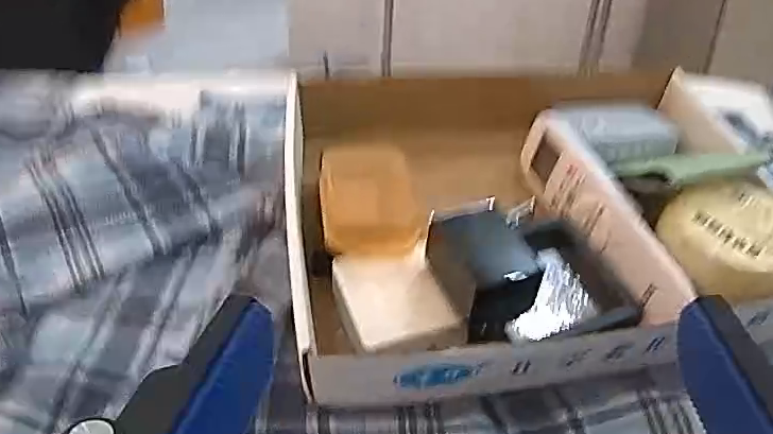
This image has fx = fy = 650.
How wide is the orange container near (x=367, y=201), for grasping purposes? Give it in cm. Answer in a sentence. The physical width of the orange container near (x=367, y=201) comes out to 4.4 cm.
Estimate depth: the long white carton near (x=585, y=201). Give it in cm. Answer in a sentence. The camera sees the long white carton near (x=585, y=201) at a depth of 31.3 cm.
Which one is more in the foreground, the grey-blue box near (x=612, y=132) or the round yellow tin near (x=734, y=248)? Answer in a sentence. Of the grey-blue box near (x=612, y=132) and the round yellow tin near (x=734, y=248), the camera is closer to the round yellow tin.
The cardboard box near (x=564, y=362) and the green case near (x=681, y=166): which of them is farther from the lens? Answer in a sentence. Of the pair the cardboard box near (x=564, y=362) and the green case near (x=681, y=166), the one farther out is the green case.
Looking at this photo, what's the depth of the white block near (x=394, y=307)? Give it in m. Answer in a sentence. The camera sees the white block near (x=394, y=307) at a depth of 0.249 m.
